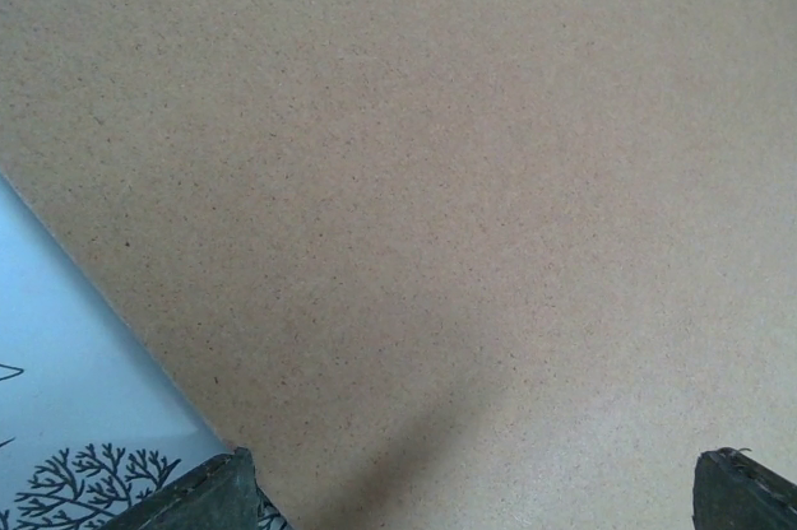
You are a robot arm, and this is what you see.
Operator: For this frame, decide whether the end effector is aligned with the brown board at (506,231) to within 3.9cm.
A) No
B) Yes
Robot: B)
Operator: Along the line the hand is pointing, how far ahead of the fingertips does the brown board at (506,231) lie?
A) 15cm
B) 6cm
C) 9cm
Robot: B)
